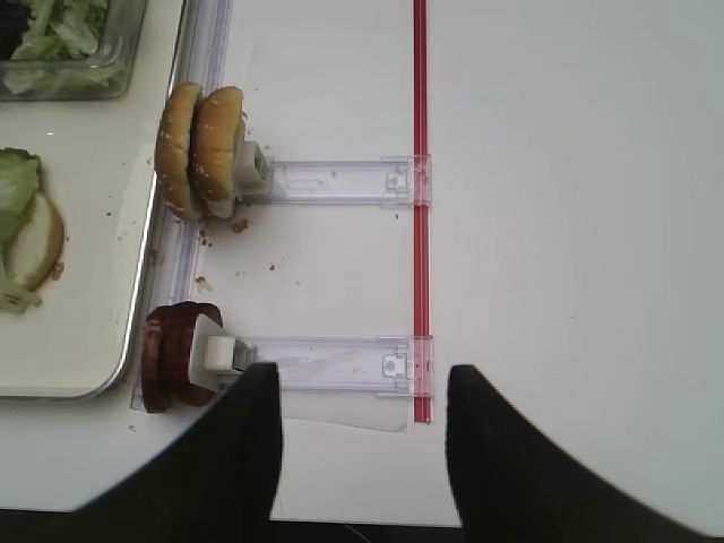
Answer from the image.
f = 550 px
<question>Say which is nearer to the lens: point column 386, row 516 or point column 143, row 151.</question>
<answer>point column 386, row 516</answer>
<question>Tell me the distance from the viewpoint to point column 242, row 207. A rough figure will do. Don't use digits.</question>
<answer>four hundred one millimetres</answer>
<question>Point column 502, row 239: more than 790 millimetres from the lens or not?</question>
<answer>no</answer>
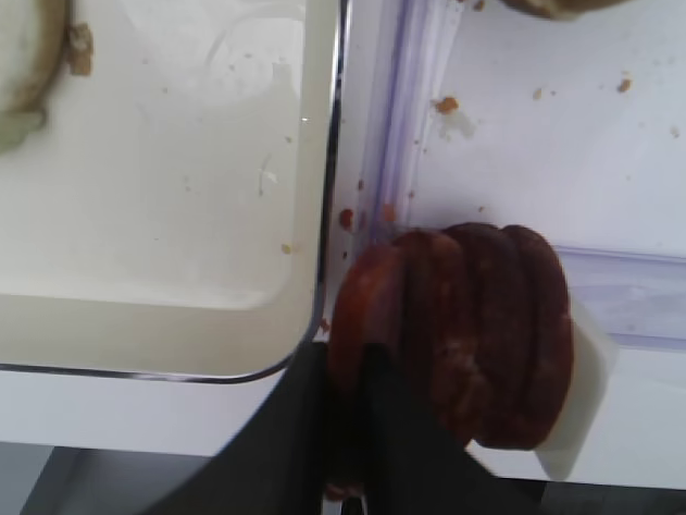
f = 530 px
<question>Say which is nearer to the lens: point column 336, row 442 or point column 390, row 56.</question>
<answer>point column 336, row 442</answer>
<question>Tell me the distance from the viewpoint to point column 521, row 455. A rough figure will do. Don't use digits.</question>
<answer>two hundred sixteen millimetres</answer>
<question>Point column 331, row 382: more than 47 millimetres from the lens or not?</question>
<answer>yes</answer>
